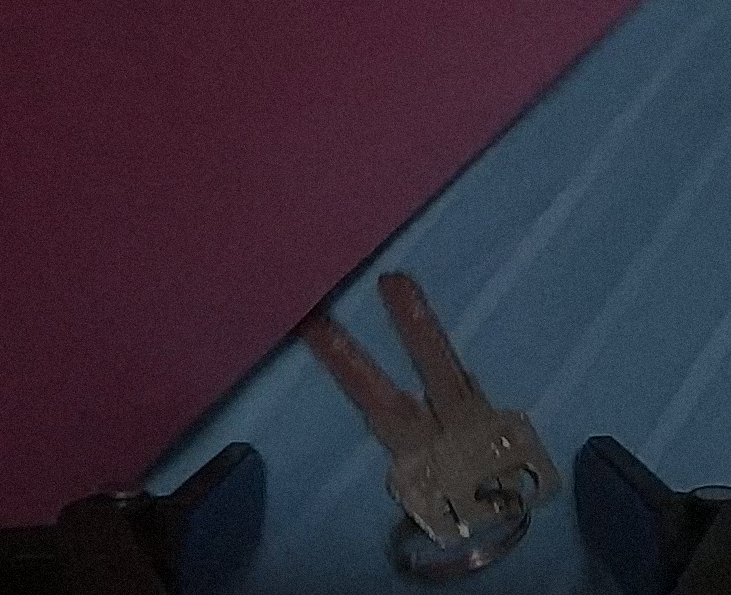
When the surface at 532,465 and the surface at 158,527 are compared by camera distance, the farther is the surface at 532,465.
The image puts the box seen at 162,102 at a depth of 9.7 centimetres.
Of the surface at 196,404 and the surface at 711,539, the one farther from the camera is the surface at 196,404.
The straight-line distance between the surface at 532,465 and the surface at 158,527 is 7.5 centimetres.
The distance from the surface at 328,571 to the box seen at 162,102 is 9.1 centimetres.
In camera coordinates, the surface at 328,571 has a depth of 14.7 centimetres.
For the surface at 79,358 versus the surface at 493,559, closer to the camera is the surface at 79,358.
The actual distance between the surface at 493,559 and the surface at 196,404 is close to 6.2 centimetres.
